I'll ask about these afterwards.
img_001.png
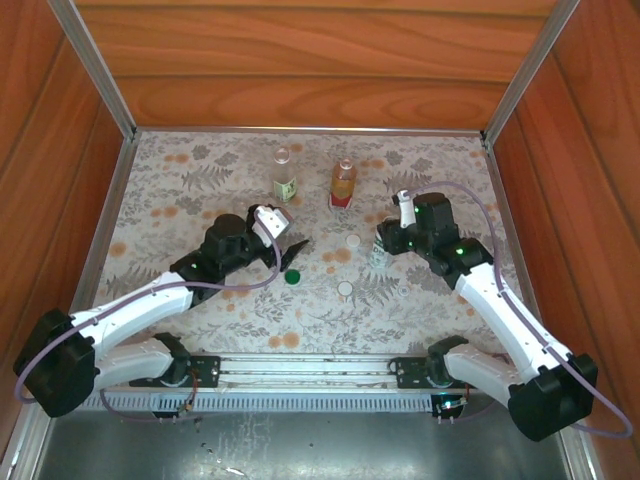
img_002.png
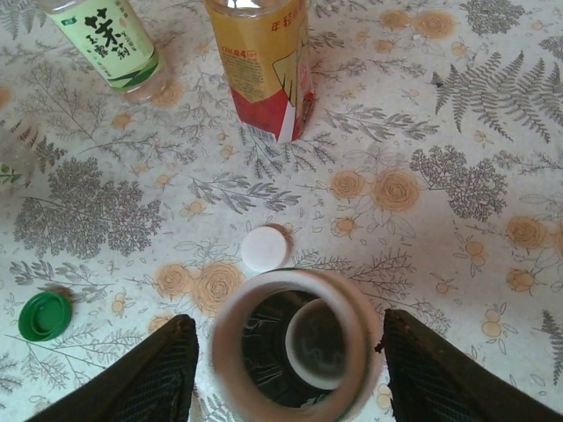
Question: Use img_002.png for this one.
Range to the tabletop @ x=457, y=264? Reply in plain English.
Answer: 26.8 cm, roughly.

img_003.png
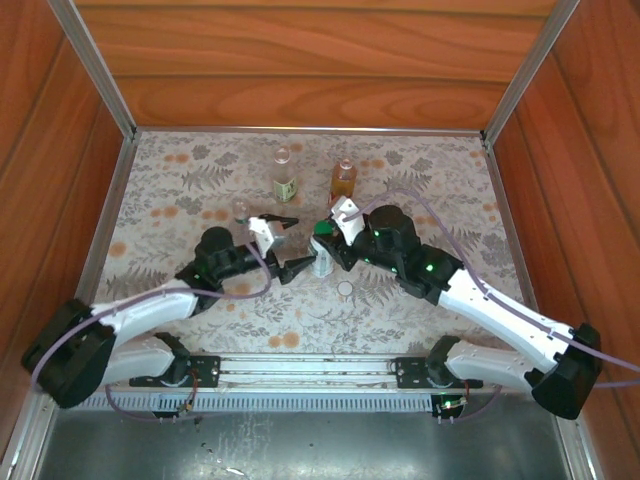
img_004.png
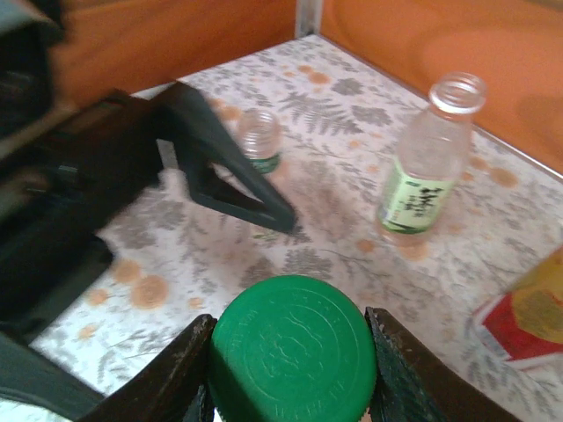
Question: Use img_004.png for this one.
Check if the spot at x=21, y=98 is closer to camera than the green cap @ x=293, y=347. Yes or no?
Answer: No

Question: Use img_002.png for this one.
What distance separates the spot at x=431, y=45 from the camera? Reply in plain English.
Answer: 34.5 cm or so.

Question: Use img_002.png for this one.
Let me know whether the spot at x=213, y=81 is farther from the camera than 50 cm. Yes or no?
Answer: No

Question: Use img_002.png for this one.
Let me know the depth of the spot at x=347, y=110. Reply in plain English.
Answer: Looks like 33.0 cm.

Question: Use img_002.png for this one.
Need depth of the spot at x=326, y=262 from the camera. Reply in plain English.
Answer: It's 28.2 cm away.

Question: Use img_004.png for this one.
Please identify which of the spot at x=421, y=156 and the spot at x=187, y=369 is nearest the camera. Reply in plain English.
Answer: The spot at x=187, y=369 sits closer.

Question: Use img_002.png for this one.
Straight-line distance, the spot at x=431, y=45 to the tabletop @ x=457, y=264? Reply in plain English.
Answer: Around 22.5 cm.

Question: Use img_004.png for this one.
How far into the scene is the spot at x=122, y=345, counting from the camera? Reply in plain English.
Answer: Depth: 33.3 cm.

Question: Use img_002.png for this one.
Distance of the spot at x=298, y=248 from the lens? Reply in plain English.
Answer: Roughly 28.9 cm from the viewpoint.

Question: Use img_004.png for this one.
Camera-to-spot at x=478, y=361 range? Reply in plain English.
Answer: It's 33.0 cm away.

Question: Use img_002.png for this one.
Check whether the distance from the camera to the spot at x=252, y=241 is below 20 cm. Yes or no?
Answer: No

